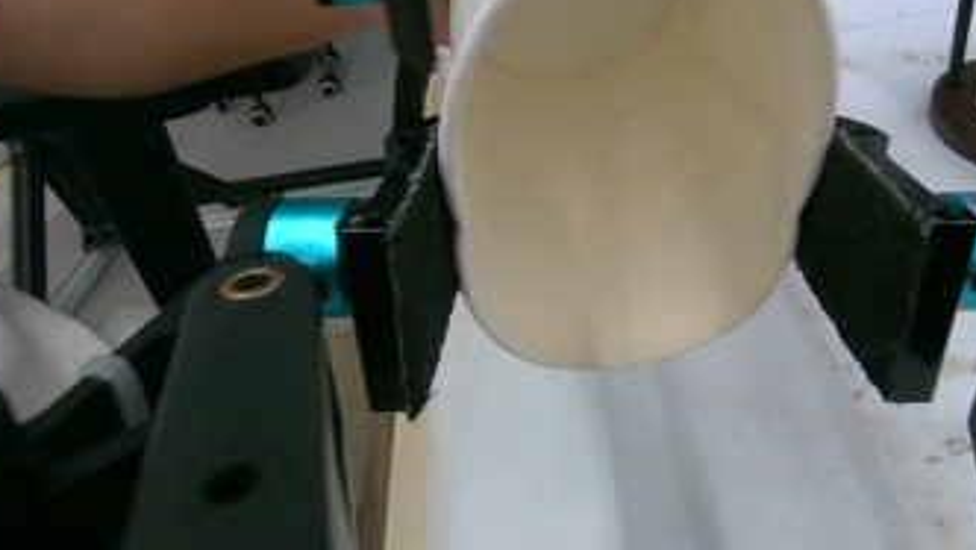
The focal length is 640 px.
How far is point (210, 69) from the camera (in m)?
0.36
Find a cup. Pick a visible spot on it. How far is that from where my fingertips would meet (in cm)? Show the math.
Where the fingertips would meet: pixel (628, 233), depth ≈ 11.2 cm
Cup: pixel (636, 110), depth ≈ 15.4 cm
Ahead = object depth − fingertip depth = 15.4 − 11.2 = 4.2 cm
Right of the fingertips ≈ 0.5 cm
Down from the fingertips ≈ -2.7 cm
Straight-line distance = √(ahead² + right² + down²) = √(4.2² + 0.5² + (-2.7)²) = 5.0 cm
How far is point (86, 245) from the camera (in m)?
1.29
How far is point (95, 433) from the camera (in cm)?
6.5
